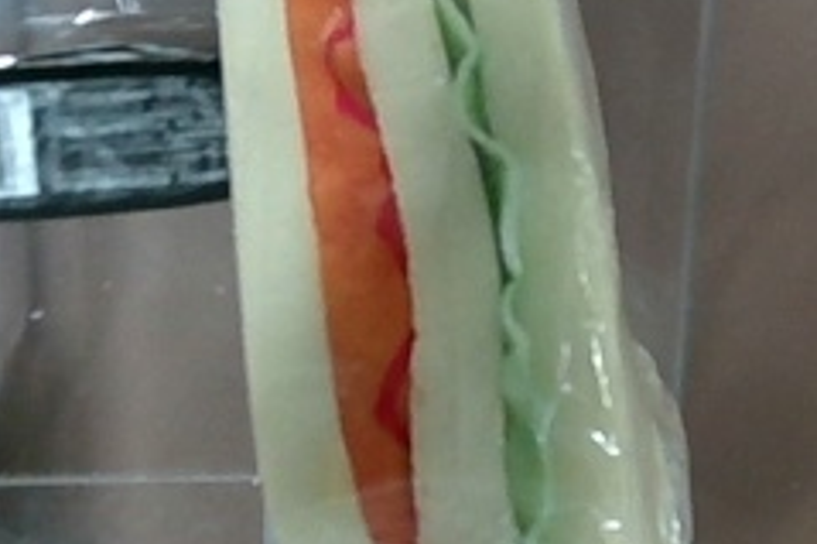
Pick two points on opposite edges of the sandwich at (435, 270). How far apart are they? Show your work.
True span ≈ 5.1 cm
Endpoints: (242, 295), (615, 248)
Span in pixels = √((615 − 242)² + (295 − 248)²) = 376 px
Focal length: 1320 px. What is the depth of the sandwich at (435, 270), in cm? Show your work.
Depth = focal length × true span / span in pixels = 1320 × 5.1 / 376 = 17.9 cm
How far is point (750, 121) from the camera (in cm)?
41.1
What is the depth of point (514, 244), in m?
0.178
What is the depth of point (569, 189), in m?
0.180
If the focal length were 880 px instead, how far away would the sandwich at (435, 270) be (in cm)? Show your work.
Depth = focal length × true span / span in pixels = 880 × 5.1 / 376 = 11.9 cm
